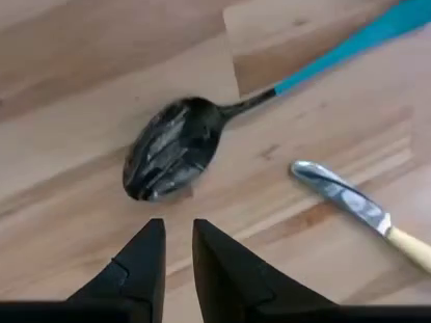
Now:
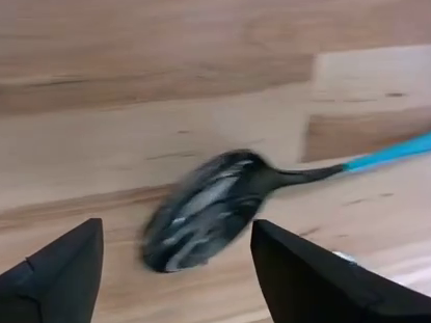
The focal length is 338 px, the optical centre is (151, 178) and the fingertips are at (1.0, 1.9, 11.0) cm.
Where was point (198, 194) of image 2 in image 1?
[155, 141]
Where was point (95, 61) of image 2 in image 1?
[61, 63]
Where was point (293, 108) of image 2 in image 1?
[218, 55]
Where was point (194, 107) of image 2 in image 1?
[140, 76]
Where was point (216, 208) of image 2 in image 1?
[173, 146]
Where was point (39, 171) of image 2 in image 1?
[46, 152]
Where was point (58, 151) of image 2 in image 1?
[55, 133]
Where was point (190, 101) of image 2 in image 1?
[135, 73]
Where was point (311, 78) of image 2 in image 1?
[224, 29]
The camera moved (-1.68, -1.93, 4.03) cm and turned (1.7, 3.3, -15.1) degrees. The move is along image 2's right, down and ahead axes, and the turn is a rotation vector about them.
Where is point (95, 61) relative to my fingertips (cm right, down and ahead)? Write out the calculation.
Same point in image 1: (61, 63)
Lens distortion: small
Corrected for the turn = (61, 63) rotated by (-1.7, -3.3, 15.1) degrees = (73, 50)
Parallax in x = 73 - 95 = -22 px
Pixels from centre = 73 - 151 = -78 px
Depth = (focal length * move right - pixels from centre * move ahead) / parallax = (338 * (-1.68) - (-78) * 4.03) / (-22) = (-567.84 - (-314.34)) / (-22) = -253.5 / (-22) = 11.5 cm
Right of the camera = (x - centre x) * depth / focal length = (95 - 151) * 11.5 / 338 = -1.9 cm
Down from the camera = (y - centre y) * depth / focal length = (61 - 178) * 11.5 / 338 = -4.0 cm
From the fingertips = (right, down, depth) - fingertips = (-1.9, -4.0, 11.5) - (1.0, 1.9, 11.0) = (-2.9, -5.9, 0.5) cm
Would the fingertips close on that exact spot? no
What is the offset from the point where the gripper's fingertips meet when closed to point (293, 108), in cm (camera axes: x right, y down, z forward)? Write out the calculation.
Same point in image 1: (218, 55)
Lens distortion: small
Corrected for the turn = (218, 55) rotated by (-1.7, -3.3, 15.1) degrees = (225, 86)
Parallax in x = 225 - 293 = -68 px
Pixels from centre = 225 - 151 = 74 px
Depth = (focal length * move right - pixels from centre * move ahead) / parallax = (338 * (-1.68) - 74 * 4.03) / (-68) = (-567.84 - 298.22) / (-68) = -866.06 / (-68) = 12.7 cm
Right of the camera = (x - centre x) * depth / focal length = (293 - 151) * 12.7 / 338 = 5.3 cm
Down from the camera = (y - centre y) * depth / focal length = (108 - 178) * 12.7 / 338 = -2.6 cm
From the fingertips = (right, down, depth) - fingertips = (5.3, -2.6, 12.7) - (1.0, 1.9, 11.0) = (4.3, -4.5, 1.7) cm
Would the fingertips close on that exact spot? no
